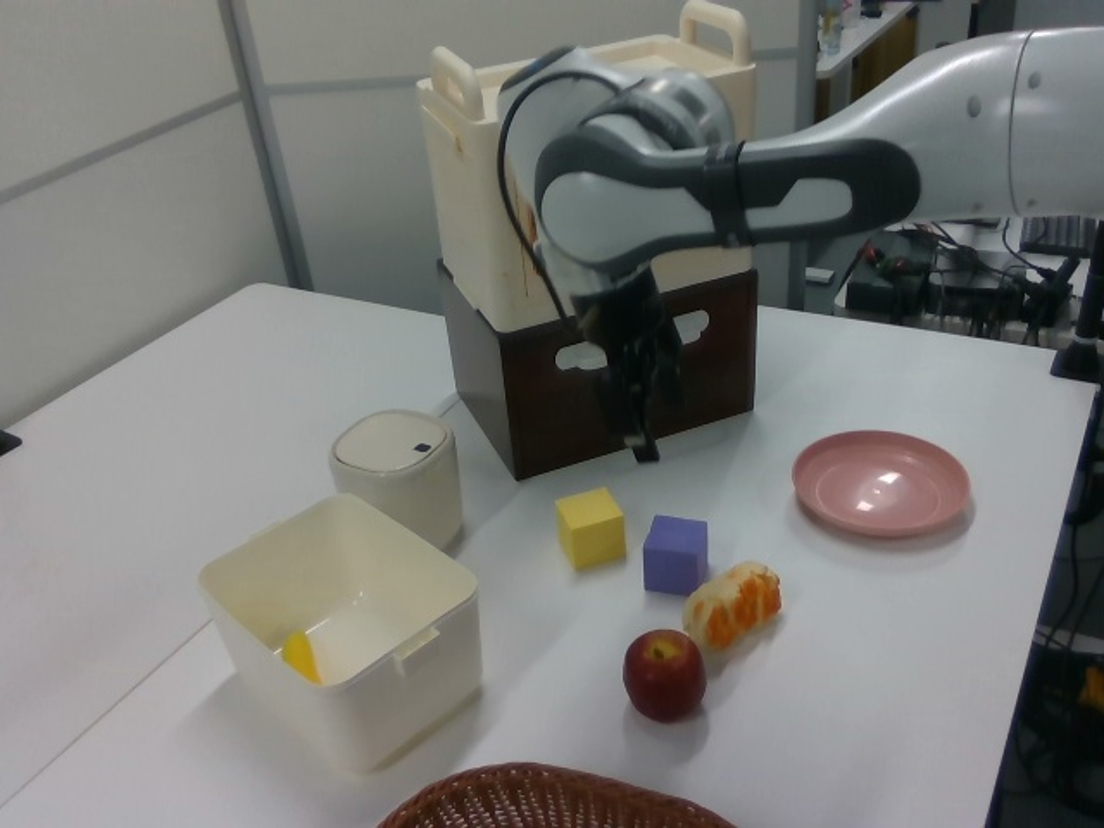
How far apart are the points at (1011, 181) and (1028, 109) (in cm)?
4.2
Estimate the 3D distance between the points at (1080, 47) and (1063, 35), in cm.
1.9
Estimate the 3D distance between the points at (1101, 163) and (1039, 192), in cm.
3.7
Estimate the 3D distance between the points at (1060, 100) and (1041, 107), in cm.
1.0
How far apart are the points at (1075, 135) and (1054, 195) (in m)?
0.039
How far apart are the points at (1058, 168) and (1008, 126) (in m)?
0.037
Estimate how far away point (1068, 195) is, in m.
0.610
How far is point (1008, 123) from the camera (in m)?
0.603
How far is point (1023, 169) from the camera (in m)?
0.608
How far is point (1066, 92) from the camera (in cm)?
58.6
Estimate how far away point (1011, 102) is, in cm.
60.1
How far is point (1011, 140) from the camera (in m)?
0.604
